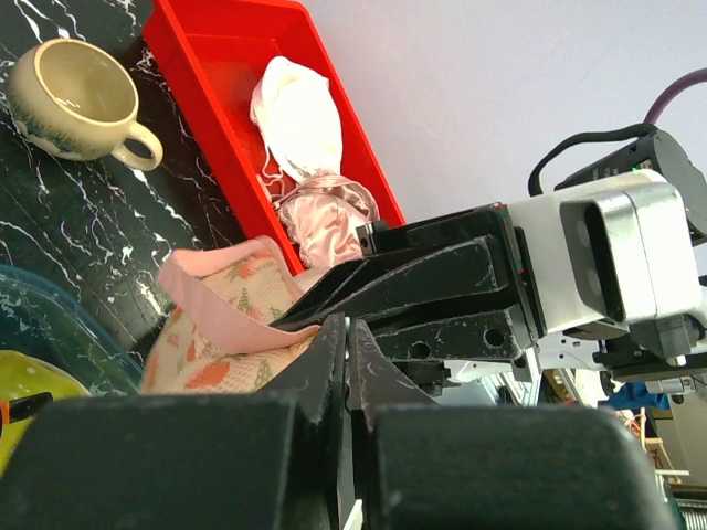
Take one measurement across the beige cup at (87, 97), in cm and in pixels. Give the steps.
True size ≈ 10.7 cm
Edge pixels: (79, 160), (95, 47)
Size in the image = sqrt((95 - 79)^2 + (160 - 47)^2) = 114 px
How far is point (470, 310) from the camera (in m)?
0.186
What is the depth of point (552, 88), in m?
0.664
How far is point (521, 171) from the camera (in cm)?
75.3
